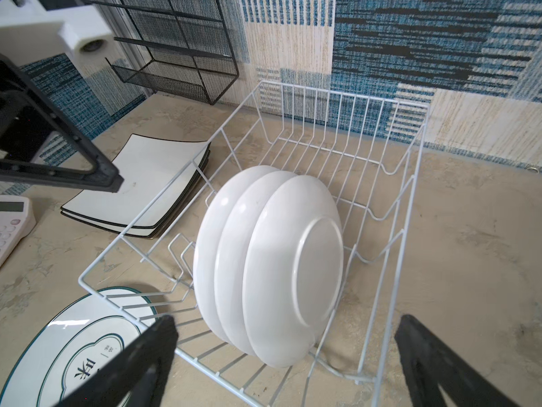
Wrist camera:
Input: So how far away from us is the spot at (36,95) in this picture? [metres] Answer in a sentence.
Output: From where the picture was taken, the spot at (36,95) is about 0.146 metres away.
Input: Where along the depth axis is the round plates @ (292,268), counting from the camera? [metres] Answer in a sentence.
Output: The z-distance from the camera to the round plates @ (292,268) is 0.218 metres.
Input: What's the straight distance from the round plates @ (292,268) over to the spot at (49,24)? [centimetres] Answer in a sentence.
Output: Going straight from the round plates @ (292,268) to the spot at (49,24) covers 25.2 centimetres.
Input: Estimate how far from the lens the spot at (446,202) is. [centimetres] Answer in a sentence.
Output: The camera sees the spot at (446,202) at a depth of 38.6 centimetres.
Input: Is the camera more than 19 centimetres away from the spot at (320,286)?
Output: yes
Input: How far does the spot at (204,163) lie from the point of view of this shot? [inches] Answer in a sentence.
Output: Seen from the camera, the spot at (204,163) lies at a depth of 19.6 inches.
